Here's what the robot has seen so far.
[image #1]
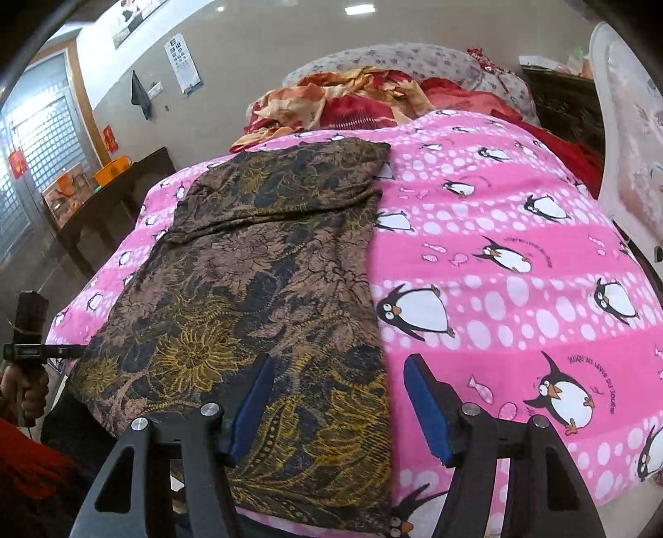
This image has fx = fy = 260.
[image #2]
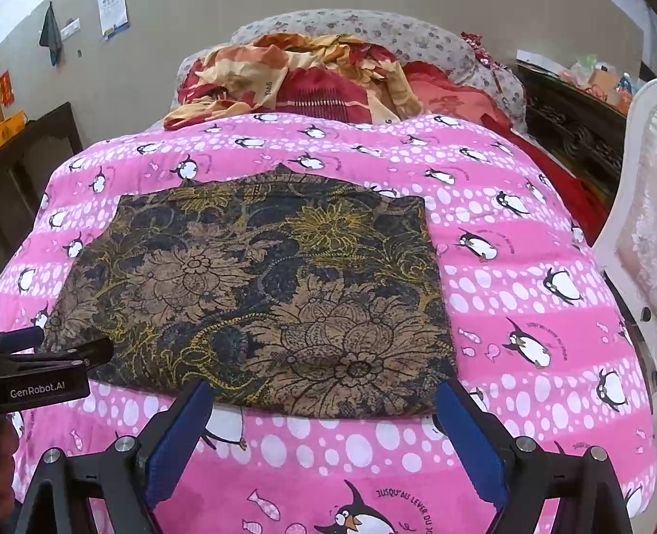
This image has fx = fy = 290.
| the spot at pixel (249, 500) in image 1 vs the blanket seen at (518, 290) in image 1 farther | The blanket seen at (518, 290) in image 1. |
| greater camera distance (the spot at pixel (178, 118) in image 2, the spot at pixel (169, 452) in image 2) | The spot at pixel (178, 118) in image 2. |
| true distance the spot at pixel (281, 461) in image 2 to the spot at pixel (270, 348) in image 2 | 87 mm. |
